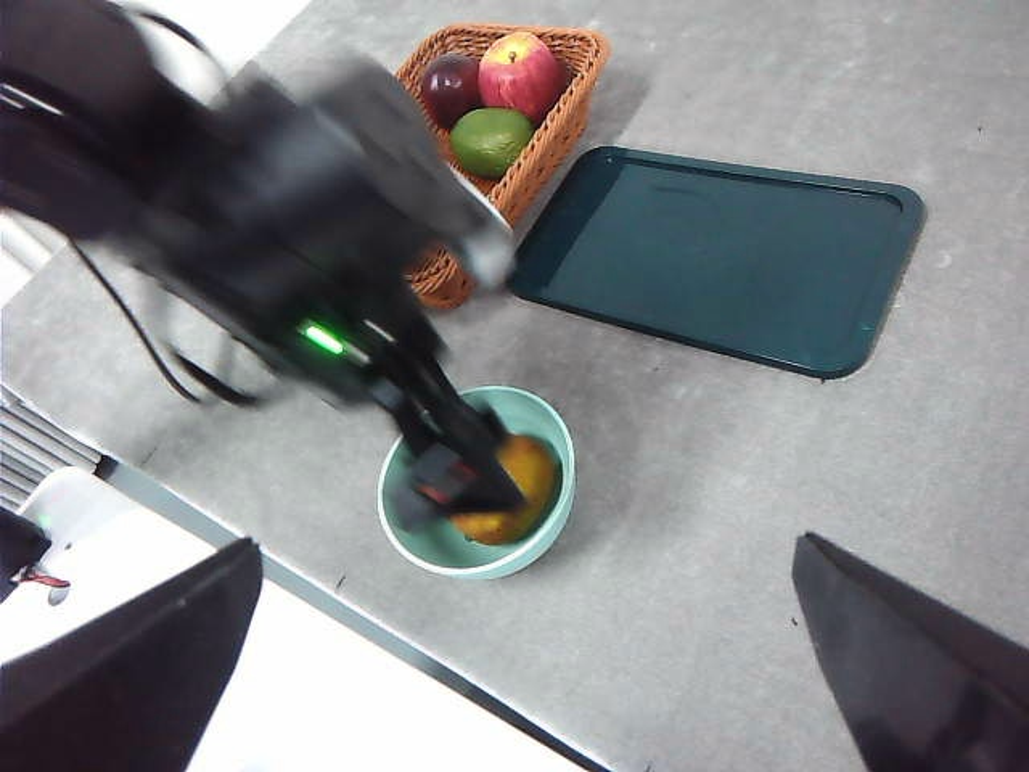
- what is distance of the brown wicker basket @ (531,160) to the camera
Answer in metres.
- approx. 0.549 m
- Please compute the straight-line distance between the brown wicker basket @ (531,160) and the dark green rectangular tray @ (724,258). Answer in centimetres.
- approx. 16.2 cm
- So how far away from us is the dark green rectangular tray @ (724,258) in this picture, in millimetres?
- approx. 516 mm
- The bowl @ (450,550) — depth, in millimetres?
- approx. 429 mm
